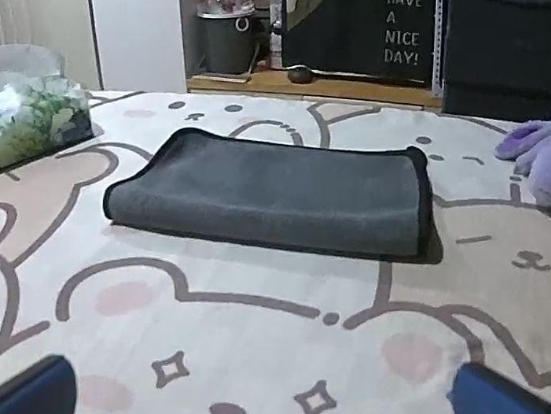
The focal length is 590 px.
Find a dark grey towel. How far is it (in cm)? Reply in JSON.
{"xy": [207, 187], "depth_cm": 57.4}
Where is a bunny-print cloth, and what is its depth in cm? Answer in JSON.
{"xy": [251, 382], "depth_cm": 37.6}
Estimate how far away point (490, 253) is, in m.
0.483
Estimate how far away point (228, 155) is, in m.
0.633
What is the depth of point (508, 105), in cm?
127.3
